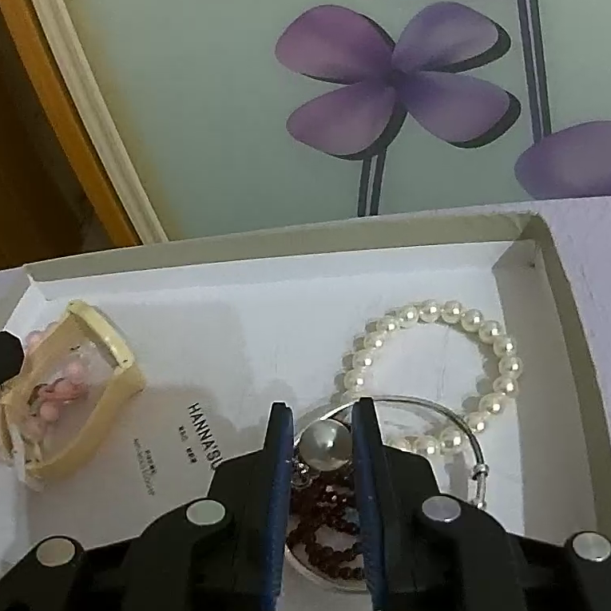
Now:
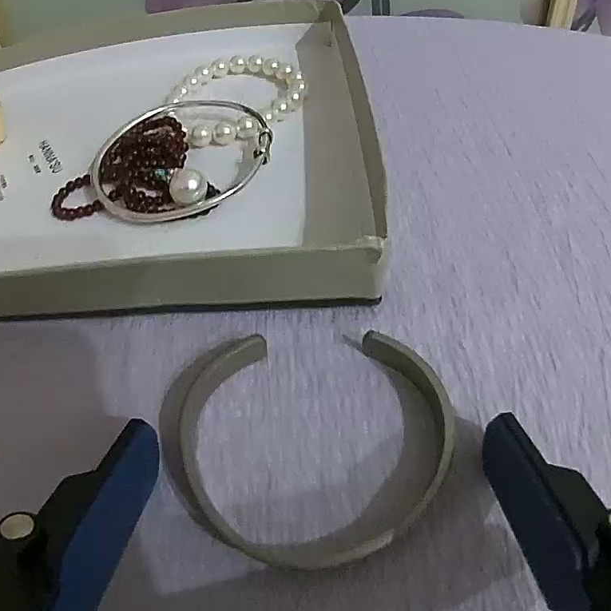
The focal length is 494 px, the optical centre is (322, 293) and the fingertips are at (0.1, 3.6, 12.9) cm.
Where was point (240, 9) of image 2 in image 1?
[423, 221]
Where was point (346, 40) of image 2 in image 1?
[557, 270]
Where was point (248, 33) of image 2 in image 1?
[435, 253]
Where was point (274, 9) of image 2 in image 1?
[465, 224]
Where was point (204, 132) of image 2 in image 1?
[403, 448]
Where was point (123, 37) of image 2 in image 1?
[278, 250]
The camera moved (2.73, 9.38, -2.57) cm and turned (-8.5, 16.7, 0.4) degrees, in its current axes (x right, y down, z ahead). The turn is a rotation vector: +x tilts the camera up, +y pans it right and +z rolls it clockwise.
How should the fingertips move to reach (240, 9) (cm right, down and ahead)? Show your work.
Match in image 1: (423, 221)
Lens distortion: too large to triangulate
Depth ≈ 23.8 cm
Right of the camera ≈ -4.6 cm
Down from the camera ≈ -15.7 cm
Offset = (right, down, depth) − fingertips = (-4.6, -15.7, 23.8) − (0.1, 3.6, 12.9) = (-4.7, -19.3, 10.9) cm
Between the fingers? no
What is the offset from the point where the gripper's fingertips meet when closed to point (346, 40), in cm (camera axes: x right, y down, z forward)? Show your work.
Match in image 1: (557, 270)
Lens distortion: too large to triangulate
Depth ≈ 20.5 cm
Right of the camera ≈ 1.1 cm
Down from the camera ≈ -11.6 cm
Offset = (right, down, depth) − fingertips = (1.1, -11.6, 20.5) − (0.1, 3.6, 12.9) = (1.0, -15.2, 7.6) cm
Between the fingers? no
